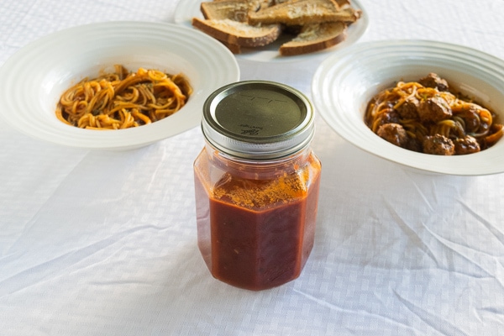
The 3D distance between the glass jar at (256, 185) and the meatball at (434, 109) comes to 0.257 metres.
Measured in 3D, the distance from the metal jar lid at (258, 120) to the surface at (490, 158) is 0.246 metres.
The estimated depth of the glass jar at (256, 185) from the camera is 0.671 metres.
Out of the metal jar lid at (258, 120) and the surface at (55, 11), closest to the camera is the metal jar lid at (258, 120).
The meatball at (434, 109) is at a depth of 0.843 metres.
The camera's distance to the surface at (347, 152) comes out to 0.863 metres.
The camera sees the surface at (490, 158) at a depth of 0.775 metres.
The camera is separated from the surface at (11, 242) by 0.759 metres.
